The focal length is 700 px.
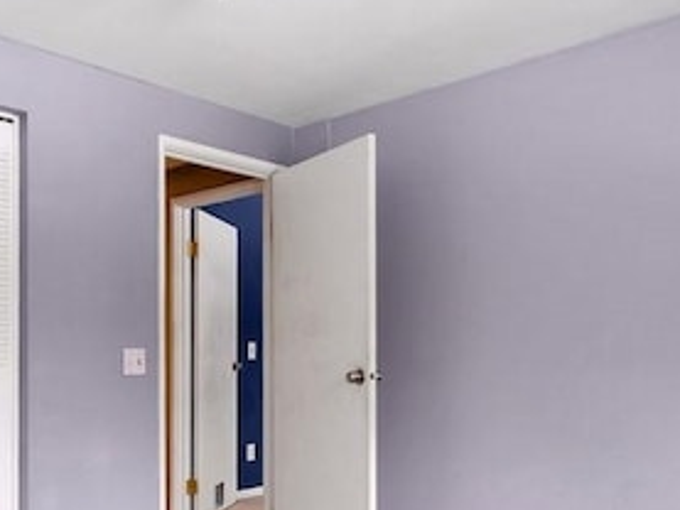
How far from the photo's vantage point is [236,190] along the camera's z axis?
396 centimetres

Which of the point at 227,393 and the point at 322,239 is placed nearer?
the point at 322,239

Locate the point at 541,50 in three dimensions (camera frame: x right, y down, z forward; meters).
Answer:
(0.73, -0.76, 3.07)

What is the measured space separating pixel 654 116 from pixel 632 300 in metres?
0.65

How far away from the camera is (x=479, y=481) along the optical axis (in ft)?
9.96

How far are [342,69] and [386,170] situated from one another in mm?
559

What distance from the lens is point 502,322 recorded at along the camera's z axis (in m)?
3.07

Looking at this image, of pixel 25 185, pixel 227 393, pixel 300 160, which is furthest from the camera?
pixel 227 393

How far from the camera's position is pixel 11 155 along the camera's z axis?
8.36 feet

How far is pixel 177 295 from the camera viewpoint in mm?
4346

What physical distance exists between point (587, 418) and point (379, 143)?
5.03 feet

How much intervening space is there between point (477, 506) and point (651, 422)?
0.76 meters

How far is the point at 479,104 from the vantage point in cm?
325

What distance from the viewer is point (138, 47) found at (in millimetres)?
2710

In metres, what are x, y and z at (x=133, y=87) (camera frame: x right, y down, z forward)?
(-0.88, -0.70, 2.97)

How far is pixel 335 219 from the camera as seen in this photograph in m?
3.21

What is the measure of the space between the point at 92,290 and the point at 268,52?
1.16 m

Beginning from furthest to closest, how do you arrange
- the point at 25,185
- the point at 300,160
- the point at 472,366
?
the point at 300,160 > the point at 472,366 > the point at 25,185

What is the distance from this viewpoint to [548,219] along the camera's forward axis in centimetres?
302

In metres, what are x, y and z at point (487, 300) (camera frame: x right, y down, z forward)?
(0.59, 0.21, 3.12)

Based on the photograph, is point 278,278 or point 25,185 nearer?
point 25,185

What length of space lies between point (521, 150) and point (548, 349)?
81 centimetres

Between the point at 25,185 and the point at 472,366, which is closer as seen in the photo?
the point at 25,185
